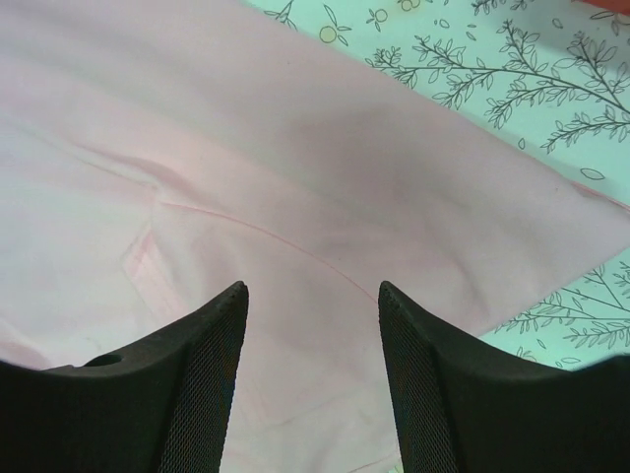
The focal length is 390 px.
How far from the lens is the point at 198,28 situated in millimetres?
209

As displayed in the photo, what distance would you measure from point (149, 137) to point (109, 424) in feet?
0.683

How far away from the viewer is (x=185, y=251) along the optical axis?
0.804 ft

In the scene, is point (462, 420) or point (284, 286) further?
point (284, 286)

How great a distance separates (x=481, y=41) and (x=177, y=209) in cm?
19.0

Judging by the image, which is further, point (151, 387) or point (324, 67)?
point (324, 67)

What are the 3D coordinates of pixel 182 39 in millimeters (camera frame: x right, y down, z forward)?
(-73, -111, 212)

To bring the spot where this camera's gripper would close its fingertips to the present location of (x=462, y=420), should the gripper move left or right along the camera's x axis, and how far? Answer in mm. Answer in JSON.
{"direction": "right", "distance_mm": 26}

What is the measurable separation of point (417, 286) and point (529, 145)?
92 mm

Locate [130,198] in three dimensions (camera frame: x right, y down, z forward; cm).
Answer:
(-11.7, -2.7, 24.3)

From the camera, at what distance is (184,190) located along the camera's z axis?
0.234m

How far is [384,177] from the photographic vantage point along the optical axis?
0.209m

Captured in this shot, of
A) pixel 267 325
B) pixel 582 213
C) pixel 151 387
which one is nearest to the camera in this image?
pixel 151 387

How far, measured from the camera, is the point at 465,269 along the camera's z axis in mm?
212

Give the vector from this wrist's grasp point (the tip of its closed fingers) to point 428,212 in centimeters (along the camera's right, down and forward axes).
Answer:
(6.3, -3.4, 5.9)

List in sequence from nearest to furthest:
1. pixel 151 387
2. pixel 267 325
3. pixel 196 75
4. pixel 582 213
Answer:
1. pixel 151 387
2. pixel 582 213
3. pixel 196 75
4. pixel 267 325

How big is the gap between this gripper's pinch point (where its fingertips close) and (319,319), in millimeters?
93

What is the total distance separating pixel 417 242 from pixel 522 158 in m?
0.067

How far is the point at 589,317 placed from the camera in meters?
0.205

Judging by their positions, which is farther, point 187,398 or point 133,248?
point 133,248

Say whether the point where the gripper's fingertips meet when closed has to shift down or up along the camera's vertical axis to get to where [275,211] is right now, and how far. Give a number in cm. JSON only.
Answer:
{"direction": "up", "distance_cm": 3.6}

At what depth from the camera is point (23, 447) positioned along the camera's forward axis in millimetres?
41

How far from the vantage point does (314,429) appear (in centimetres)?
25.9

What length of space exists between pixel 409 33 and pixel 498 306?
15.1 cm

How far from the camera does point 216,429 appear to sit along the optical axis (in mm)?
104

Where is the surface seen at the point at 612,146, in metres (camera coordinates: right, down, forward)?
(0.142, -0.045, 0.183)

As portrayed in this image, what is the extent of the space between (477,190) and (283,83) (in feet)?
0.386
